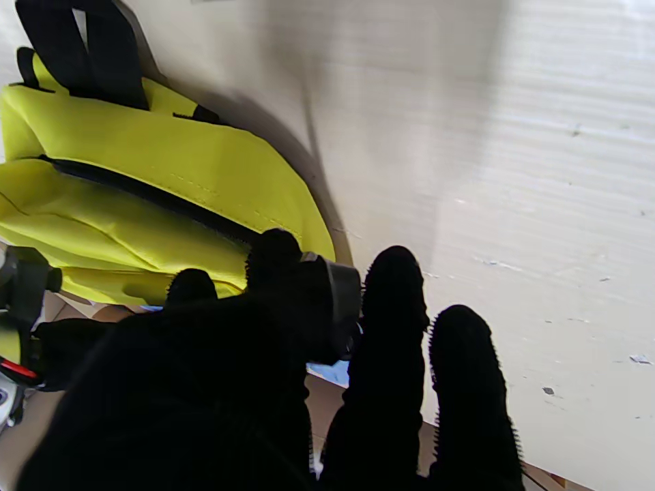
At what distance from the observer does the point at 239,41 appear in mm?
171

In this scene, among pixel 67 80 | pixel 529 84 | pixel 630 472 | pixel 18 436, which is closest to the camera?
pixel 529 84

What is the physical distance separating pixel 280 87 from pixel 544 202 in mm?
135

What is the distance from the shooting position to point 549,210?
0.185m

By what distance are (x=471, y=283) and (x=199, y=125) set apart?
193 millimetres

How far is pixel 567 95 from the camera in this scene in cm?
14.4

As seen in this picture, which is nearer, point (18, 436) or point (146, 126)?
point (146, 126)

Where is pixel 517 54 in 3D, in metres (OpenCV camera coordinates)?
(0.065, -0.066, 0.139)

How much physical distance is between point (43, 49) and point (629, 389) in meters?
0.439

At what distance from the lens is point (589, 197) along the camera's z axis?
172mm

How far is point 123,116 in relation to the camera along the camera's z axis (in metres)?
0.190

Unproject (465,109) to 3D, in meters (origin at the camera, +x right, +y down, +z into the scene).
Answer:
(0.056, -0.056, 0.161)

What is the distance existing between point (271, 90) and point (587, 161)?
5.53 inches

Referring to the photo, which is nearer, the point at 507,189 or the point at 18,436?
the point at 507,189

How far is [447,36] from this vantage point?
14.2 centimetres

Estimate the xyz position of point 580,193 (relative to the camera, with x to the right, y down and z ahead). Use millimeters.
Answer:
(107, -22, 172)

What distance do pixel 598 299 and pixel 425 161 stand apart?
0.414 feet

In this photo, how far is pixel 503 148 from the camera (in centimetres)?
16.9

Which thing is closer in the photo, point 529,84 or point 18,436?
point 529,84

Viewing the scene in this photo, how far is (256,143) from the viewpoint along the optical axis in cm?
20.0

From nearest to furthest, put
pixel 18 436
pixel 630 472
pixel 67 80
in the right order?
pixel 67 80 → pixel 630 472 → pixel 18 436

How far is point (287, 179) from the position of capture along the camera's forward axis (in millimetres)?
207

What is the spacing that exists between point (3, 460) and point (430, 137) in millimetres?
906
